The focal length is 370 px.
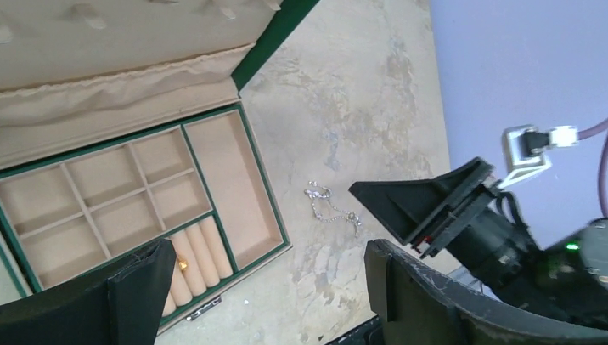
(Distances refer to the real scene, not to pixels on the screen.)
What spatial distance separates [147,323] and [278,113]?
0.38 metres

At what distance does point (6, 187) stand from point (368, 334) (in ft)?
1.61

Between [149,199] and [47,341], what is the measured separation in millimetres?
248

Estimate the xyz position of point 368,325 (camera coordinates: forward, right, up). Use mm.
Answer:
(552, 99, -235)

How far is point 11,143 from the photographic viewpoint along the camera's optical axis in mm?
241

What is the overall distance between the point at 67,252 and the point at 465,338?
0.29 m

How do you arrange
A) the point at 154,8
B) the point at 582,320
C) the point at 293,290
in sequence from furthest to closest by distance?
the point at 293,290 > the point at 582,320 > the point at 154,8

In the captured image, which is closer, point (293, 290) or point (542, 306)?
point (542, 306)

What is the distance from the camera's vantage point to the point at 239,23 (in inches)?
10.85

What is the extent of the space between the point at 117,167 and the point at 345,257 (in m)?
0.34

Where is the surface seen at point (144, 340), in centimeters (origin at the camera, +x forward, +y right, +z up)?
(11.4, -5.1, -5.4)

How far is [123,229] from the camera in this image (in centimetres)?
29.2

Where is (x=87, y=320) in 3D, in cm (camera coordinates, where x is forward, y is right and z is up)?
(8.1, -5.0, -3.4)

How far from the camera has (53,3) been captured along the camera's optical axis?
166 mm

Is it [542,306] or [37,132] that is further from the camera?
[542,306]

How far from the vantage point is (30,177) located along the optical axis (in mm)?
257

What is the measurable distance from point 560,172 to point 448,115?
242 millimetres

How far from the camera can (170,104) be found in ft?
1.04

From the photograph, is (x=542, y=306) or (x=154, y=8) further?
(x=542, y=306)

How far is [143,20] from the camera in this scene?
213 mm

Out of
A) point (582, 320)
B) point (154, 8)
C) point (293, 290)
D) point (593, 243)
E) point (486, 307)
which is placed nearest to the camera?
point (486, 307)

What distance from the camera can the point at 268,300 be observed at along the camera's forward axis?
438 mm

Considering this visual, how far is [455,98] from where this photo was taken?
31.69 inches
